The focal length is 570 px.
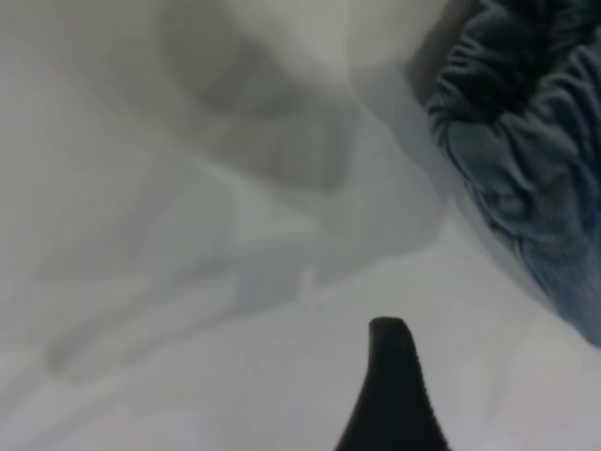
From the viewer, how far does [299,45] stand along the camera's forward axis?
155 millimetres

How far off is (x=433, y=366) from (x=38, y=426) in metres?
0.147

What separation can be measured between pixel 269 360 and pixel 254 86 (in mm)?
99

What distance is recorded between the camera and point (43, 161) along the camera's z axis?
0.140 meters

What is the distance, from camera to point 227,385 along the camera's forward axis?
205 mm

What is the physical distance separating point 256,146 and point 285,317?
65 millimetres

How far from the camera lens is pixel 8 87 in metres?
0.129

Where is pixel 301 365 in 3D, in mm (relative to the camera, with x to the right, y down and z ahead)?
(-2, 49, 213)

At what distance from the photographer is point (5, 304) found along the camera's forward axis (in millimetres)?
154

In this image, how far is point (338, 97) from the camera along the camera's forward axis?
0.552 ft

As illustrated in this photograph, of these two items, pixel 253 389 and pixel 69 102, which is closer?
pixel 69 102

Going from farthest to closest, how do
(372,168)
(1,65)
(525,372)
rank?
(525,372) → (372,168) → (1,65)

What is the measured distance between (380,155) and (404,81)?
2.4 cm

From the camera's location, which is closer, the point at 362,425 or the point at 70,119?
the point at 362,425

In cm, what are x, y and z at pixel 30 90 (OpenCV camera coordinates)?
(-6.2, -3.2, 13.1)

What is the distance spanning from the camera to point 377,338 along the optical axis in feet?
0.380

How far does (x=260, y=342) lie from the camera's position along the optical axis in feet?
0.659

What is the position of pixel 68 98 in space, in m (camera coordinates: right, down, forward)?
(-0.056, -0.031, 0.136)

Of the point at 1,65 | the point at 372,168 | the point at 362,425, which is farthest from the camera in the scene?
the point at 372,168

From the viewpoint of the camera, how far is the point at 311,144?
0.172 m

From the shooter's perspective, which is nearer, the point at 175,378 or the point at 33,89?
the point at 33,89

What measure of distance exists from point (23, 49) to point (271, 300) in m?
0.105

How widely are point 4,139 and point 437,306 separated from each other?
16.5 cm
